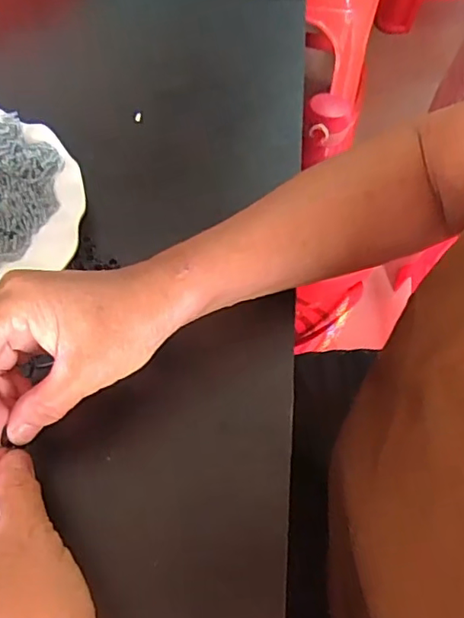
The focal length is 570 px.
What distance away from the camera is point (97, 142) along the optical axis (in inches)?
17.17

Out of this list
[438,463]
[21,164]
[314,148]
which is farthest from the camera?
[314,148]

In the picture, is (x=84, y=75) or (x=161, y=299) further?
(x=84, y=75)

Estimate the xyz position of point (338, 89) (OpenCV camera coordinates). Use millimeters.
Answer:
(240, -501, 1340)

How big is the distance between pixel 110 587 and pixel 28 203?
0.257m

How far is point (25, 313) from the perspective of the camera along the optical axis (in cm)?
26.9

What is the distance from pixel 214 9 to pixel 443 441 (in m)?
0.441

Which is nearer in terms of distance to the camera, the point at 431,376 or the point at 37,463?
the point at 431,376

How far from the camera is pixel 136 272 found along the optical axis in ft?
1.014

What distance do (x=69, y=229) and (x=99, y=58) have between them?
0.848ft

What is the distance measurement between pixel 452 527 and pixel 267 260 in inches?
6.52

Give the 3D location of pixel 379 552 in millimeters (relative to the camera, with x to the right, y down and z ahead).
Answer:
(83, 138, 323)

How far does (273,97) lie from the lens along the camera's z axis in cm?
48.6

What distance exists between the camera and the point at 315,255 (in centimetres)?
35.2

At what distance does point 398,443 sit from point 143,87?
40.7cm

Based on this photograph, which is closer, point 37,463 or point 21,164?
point 37,463

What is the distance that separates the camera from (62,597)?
233mm

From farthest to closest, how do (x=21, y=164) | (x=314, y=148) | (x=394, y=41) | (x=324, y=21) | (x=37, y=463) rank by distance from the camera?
(x=394, y=41)
(x=324, y=21)
(x=314, y=148)
(x=21, y=164)
(x=37, y=463)

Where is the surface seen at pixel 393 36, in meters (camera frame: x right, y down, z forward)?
(0.471, -0.800, 1.741)

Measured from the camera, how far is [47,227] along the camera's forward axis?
1.270 feet

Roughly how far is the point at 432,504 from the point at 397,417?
76 mm

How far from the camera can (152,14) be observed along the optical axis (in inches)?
21.32

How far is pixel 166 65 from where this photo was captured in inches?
21.81
